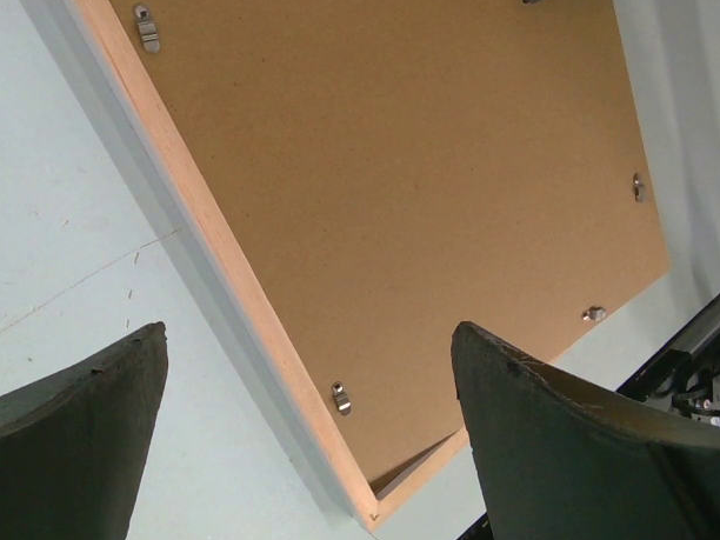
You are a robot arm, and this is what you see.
The camera is separated from the spot at pixel x=613, y=221 by forty-four centimetres.
The spot at pixel x=406, y=75 appears at a camera distance of thirty-two centimetres.
In the real scene, the spot at pixel x=335, y=337 and the spot at pixel x=613, y=221 are separated by twenty-seven centimetres, point to point.
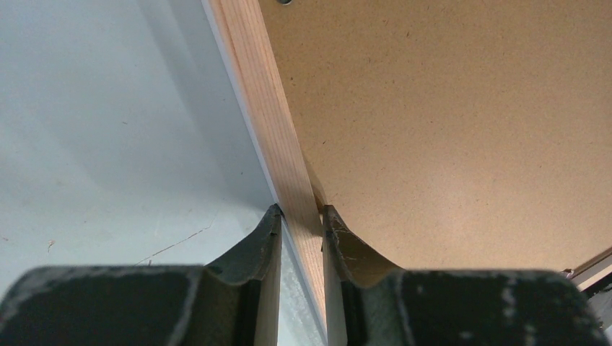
The camera is separated from the spot at pixel x=104, y=100 by eleven centimetres.
The spot at pixel x=233, y=71 appears at a camera distance of eleven centimetres.
In the real scene, the spot at pixel x=104, y=100 and the spot at pixel x=233, y=71 are separated by five centimetres, point to point.
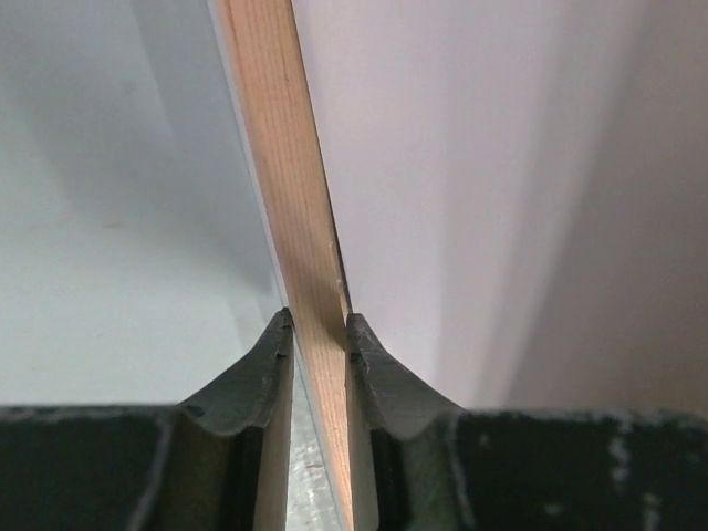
The camera is separated from the spot at pixel x=160, y=370 by fifteen centimetres.
The spot at pixel x=295, y=336 appears at a camera distance of fourteen centimetres.
In the real scene, the spot at pixel x=49, y=383 and the spot at pixel x=590, y=152 are separated by nineteen centimetres, point to point.
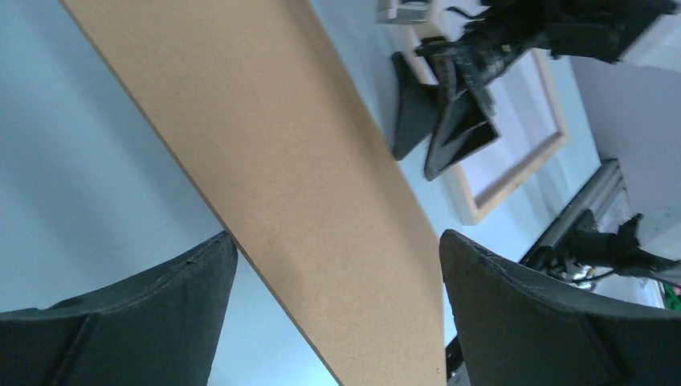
The camera is separated from the spot at pixel x=19, y=242 by twenty-three centimetres.
The spot at pixel x=71, y=84 appears at a camera distance of twenty-six centimetres.
In the real scene, the spot at pixel x=19, y=242 and the spot at pixel x=654, y=149 are separated by one hundred five centimetres, point to point.
